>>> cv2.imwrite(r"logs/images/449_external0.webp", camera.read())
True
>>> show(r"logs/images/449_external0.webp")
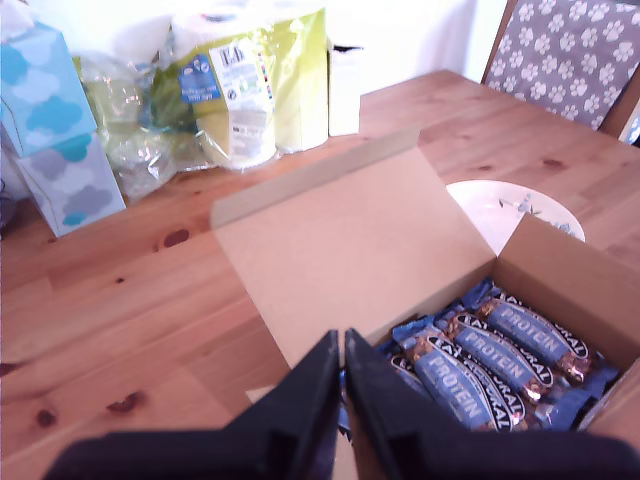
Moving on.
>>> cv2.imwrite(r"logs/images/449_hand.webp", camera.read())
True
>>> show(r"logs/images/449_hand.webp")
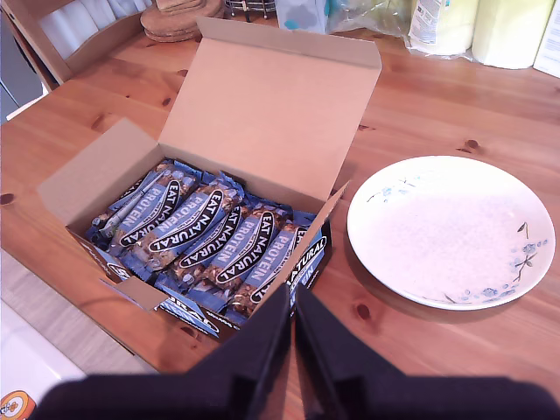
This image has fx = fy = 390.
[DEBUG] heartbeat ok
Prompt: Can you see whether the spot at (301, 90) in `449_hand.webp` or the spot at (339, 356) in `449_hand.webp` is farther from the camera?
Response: The spot at (301, 90) in `449_hand.webp`, by depth.

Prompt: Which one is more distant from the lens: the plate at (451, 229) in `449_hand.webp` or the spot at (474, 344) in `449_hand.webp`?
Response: the plate at (451, 229) in `449_hand.webp`

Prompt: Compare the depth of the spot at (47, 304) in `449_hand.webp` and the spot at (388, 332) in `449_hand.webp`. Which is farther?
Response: My answer is the spot at (47, 304) in `449_hand.webp`.

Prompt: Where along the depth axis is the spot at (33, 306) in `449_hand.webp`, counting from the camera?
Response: It's about 54.2 inches away.

